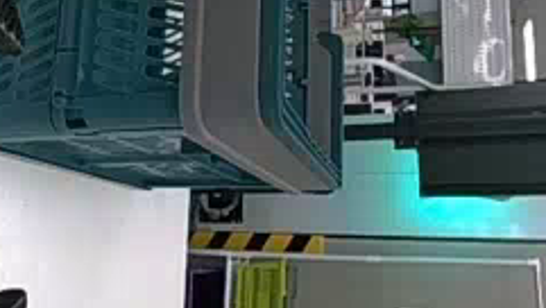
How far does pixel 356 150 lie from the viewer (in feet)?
7.549

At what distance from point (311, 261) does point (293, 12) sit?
69.21 inches

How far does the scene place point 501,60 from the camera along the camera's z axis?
5.340ft

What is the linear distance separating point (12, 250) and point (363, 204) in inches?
77.12

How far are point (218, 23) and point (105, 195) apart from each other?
1.041 ft

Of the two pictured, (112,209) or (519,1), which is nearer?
(112,209)

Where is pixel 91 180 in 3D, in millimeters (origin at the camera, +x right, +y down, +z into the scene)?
(-192, 27, 503)

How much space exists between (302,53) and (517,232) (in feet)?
6.007

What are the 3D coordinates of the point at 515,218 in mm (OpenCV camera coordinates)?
(974, 264, 2100)

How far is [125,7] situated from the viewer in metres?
0.314

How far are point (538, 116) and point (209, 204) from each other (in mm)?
1469

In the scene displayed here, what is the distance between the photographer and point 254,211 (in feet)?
7.808

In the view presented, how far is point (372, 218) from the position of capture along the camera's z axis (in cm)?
222.3

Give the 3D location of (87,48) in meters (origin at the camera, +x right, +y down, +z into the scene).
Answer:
(-0.120, -0.068, 0.308)

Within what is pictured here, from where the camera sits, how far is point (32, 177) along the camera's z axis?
0.415m

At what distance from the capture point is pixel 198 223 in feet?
7.975

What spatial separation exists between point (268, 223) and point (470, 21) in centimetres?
120.6

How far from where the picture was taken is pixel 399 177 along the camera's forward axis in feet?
7.317

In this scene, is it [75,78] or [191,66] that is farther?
[75,78]

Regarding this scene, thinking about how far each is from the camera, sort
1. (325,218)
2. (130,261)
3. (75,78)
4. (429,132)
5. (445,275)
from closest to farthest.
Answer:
(75,78)
(130,261)
(429,132)
(445,275)
(325,218)

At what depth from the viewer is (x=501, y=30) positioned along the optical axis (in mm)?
1651

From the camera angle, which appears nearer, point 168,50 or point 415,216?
point 168,50

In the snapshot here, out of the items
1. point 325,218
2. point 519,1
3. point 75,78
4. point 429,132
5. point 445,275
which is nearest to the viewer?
point 75,78
